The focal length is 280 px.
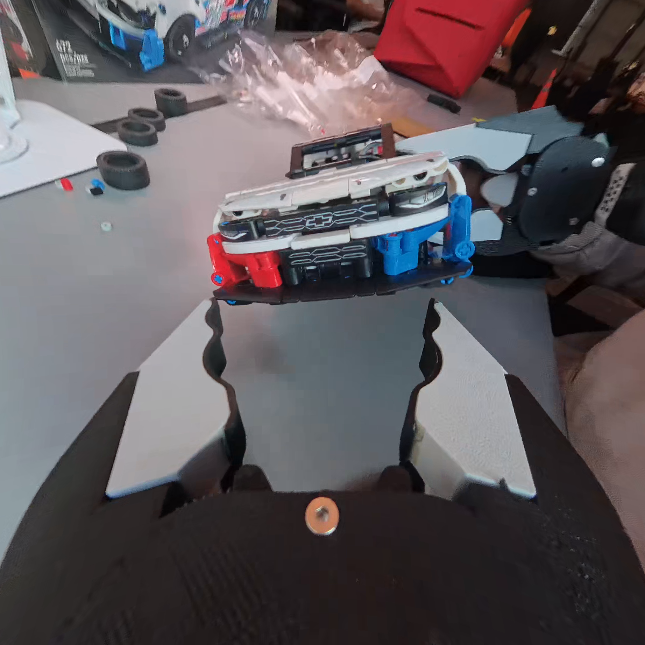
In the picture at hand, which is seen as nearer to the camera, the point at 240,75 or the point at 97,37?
the point at 97,37

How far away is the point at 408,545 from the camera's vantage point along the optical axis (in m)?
0.046

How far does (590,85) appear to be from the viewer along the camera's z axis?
145.03 inches

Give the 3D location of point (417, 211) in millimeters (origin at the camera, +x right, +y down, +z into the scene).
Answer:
(38, -44, 111)

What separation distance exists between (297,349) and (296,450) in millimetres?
76

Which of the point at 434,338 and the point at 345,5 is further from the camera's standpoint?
the point at 345,5

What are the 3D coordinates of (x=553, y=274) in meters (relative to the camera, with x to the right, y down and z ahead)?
(0.317, -0.067, 0.385)

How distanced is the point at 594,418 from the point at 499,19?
98.4cm

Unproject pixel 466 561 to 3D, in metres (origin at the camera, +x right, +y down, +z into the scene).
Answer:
(0.023, 0.038, 0.045)

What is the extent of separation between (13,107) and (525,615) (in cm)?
53.2

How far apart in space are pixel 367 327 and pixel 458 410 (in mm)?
185

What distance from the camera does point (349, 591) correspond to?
4.2 centimetres

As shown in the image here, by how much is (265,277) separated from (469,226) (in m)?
0.093

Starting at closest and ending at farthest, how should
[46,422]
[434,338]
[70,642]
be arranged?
[70,642]
[434,338]
[46,422]

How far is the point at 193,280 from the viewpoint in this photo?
0.245m

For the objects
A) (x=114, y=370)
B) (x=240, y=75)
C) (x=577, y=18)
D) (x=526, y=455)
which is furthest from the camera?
(x=577, y=18)

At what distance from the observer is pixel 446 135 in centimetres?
20.6

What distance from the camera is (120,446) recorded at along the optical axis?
2.57 inches

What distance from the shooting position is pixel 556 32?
3.982 meters

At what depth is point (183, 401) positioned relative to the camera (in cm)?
7.7

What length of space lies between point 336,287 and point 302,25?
5.446 ft

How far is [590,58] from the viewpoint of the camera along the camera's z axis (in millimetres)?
4169

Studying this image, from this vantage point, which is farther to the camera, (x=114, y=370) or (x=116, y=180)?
(x=116, y=180)
